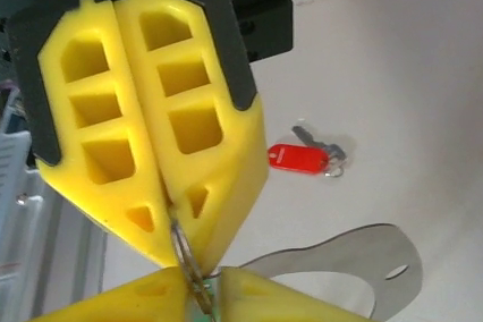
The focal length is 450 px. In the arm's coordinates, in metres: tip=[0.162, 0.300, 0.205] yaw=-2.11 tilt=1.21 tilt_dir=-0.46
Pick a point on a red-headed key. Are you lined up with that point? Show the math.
Red-headed key: at (299, 158)
Going straight down, the gripper lands at: (207, 287)
Error right in the image ≈ 0.033 m
Error up in the image ≈ 0.172 m
Image right, in the arm's axes = (cos(yaw), sin(yaw)) = (cos(-2.11), sin(-2.11)) = (-0.513, -0.858)
Image up, in the arm's axes = (-sin(yaw), cos(yaw)) = (0.858, -0.513)
Move = error right × image right + error up × image up = 0.033 × (-0.513, -0.858) + 0.172 × (0.858, -0.513) = (0.131, -0.117) m
Goal = tip + move = (0.162, 0.300) + (0.131, -0.117) = (0.293, 0.183) m
Length of the move = √(0.131² + (-0.117)²) = 0.176 m
Lined up (within 0.02 m)? 0.176 ≥ 0.02, so no
